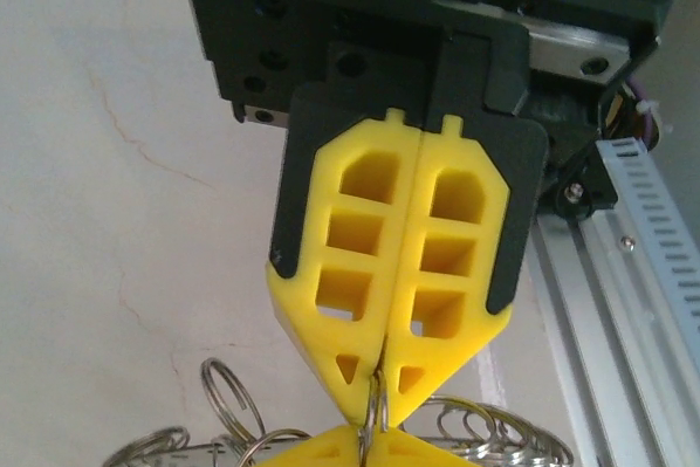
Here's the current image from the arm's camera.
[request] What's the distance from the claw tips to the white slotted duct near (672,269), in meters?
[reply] 0.315
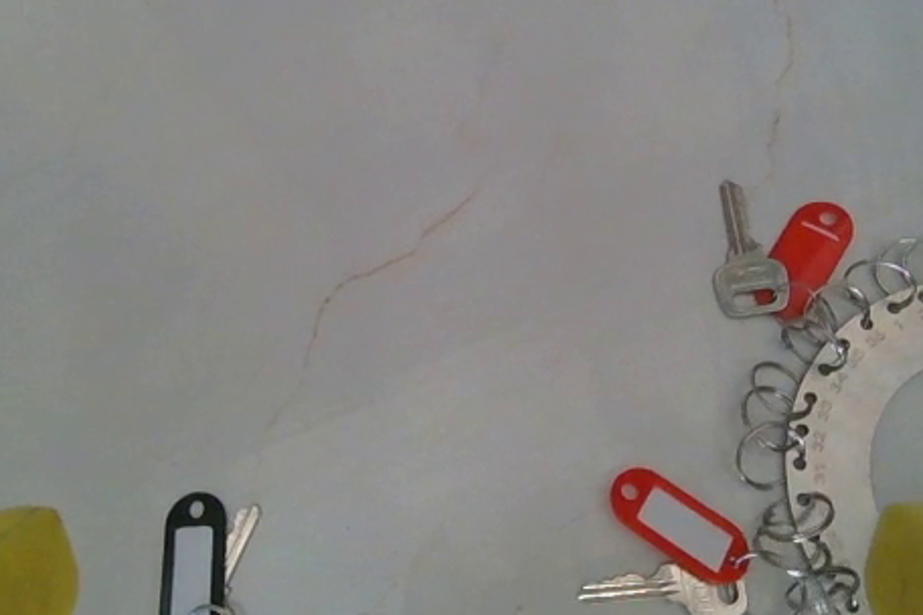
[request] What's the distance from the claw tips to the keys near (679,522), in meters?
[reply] 0.193
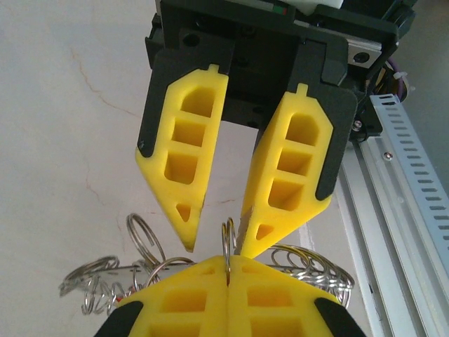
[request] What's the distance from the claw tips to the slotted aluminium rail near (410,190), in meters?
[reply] 0.297
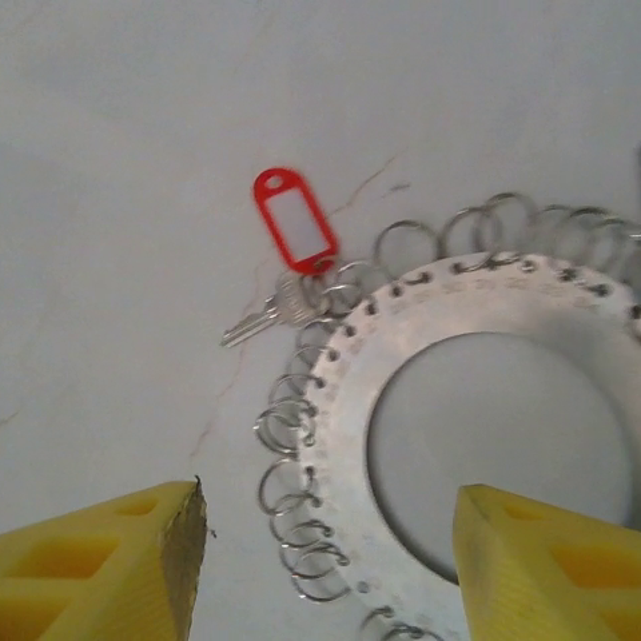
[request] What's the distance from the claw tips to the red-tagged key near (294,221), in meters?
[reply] 0.141
